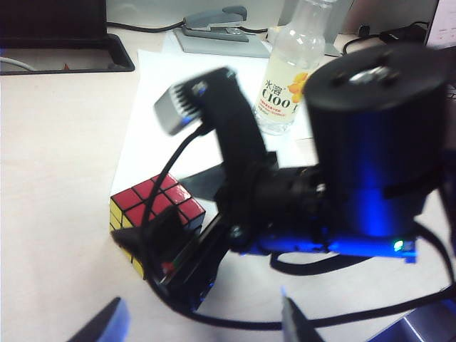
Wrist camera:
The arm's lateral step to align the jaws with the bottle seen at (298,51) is 83 mm to the right.
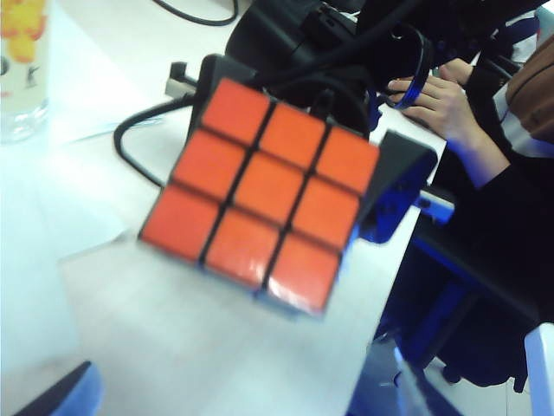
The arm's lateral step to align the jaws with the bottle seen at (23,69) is 149 mm to the left.
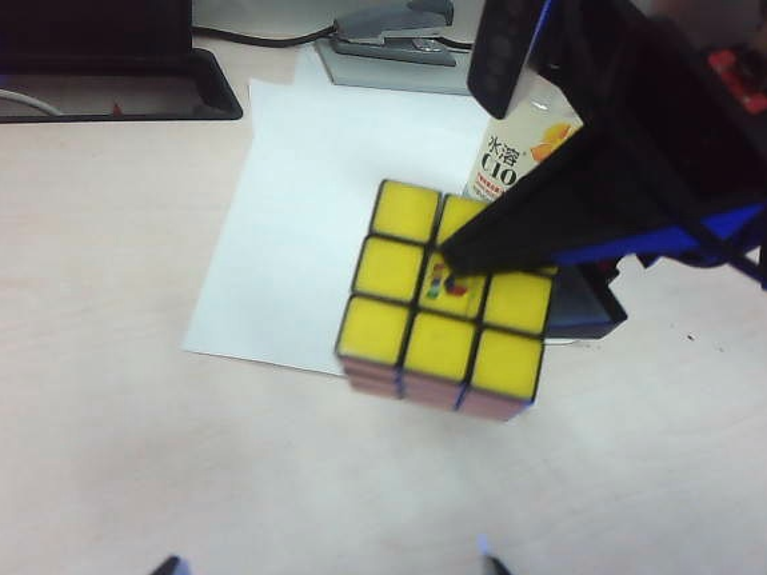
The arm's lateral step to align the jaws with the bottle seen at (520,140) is 93 mm to the right.
